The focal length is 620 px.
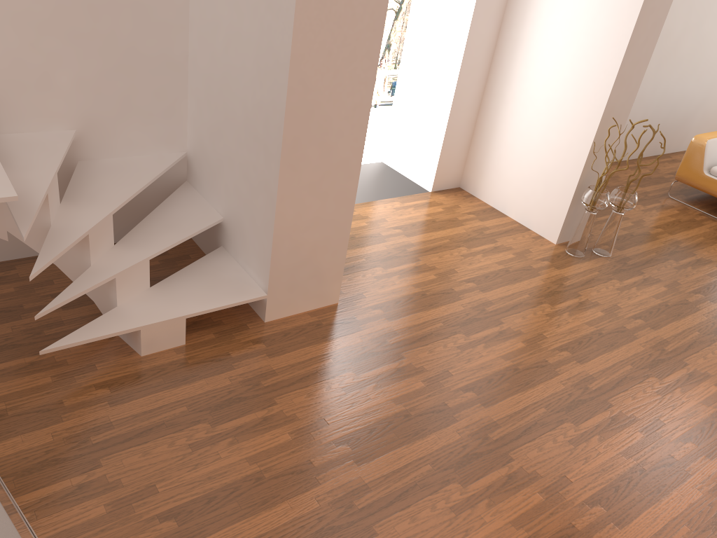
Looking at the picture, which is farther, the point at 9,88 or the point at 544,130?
the point at 544,130

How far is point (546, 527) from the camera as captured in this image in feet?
8.43

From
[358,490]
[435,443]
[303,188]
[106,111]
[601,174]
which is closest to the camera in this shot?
[358,490]

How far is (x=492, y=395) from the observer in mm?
3234

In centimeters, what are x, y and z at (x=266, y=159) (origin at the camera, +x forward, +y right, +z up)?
(309, -46, 55)

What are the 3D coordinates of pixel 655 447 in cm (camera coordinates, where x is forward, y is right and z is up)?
(309, 147, -89)

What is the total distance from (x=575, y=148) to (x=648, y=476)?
100 inches

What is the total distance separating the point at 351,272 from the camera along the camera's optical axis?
4.08 metres

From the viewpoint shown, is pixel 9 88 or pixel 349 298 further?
pixel 349 298

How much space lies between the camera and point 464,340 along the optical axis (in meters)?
3.61

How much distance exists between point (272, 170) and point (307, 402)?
114 centimetres

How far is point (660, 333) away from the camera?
4.02m

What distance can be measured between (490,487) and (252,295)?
1.54 meters

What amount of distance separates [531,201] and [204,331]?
2.96 meters

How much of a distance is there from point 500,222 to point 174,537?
3.67 meters

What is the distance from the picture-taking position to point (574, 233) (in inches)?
188

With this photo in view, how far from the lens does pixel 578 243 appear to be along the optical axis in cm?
475

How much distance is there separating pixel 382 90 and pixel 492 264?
3.60 meters

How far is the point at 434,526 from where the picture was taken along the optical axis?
8.16 feet

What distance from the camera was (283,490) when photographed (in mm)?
2525

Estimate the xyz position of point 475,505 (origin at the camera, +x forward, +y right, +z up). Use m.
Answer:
(2.61, 0.49, -0.99)

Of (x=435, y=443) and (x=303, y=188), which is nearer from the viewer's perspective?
(x=435, y=443)

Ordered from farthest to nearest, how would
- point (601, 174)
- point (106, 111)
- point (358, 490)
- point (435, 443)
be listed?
point (601, 174)
point (106, 111)
point (435, 443)
point (358, 490)
